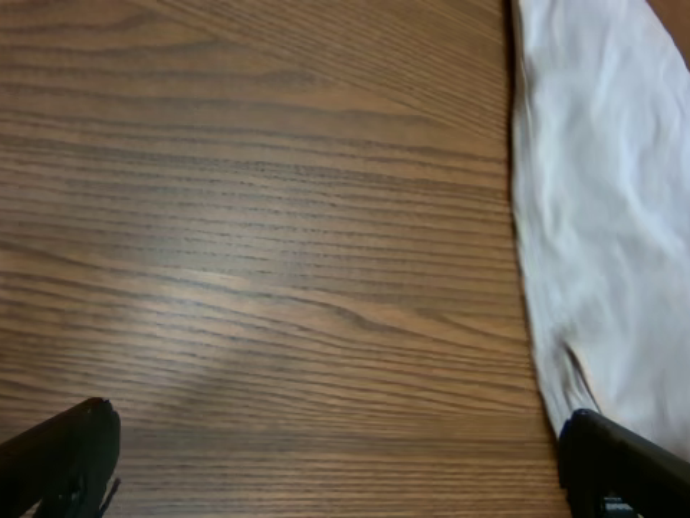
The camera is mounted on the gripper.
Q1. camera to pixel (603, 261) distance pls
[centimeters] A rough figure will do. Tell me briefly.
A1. 34 centimeters.

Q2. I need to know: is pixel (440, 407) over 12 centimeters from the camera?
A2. yes

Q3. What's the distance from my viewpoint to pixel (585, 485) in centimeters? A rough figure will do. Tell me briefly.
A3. Approximately 9 centimeters.

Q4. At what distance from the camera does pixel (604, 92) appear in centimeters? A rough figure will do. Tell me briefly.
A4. Somewhere near 35 centimeters.

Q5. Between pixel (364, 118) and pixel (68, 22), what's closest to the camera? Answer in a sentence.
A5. Pixel (68, 22) is in front.

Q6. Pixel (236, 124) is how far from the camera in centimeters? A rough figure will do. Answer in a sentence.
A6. Its depth is about 24 centimeters.

